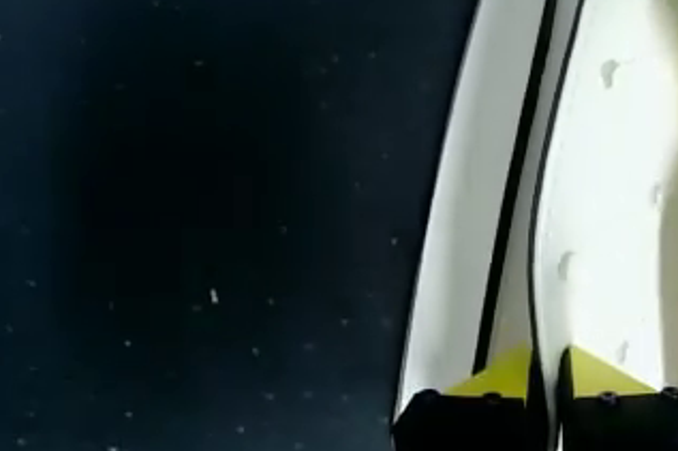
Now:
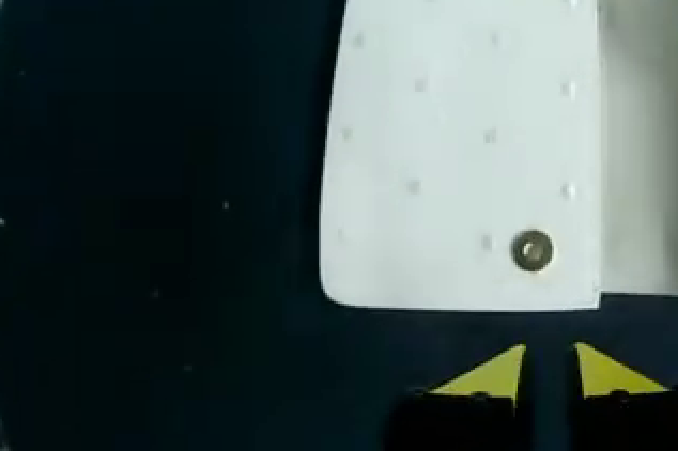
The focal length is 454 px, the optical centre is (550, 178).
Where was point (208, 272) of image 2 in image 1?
[198, 408]
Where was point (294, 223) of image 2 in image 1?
[349, 314]
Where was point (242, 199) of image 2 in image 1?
[247, 277]
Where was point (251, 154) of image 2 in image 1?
[259, 188]
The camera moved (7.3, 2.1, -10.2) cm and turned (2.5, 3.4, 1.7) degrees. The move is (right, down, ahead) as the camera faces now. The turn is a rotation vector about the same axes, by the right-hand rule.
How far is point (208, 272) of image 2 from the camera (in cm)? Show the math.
Same point in image 1: (198, 408)
Lens distortion: too large to triangulate
Depth ≈ 17.5 cm
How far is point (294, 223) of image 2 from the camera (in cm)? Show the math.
Same point in image 1: (349, 314)
Lens distortion: too large to triangulate
Depth ≈ 21.0 cm
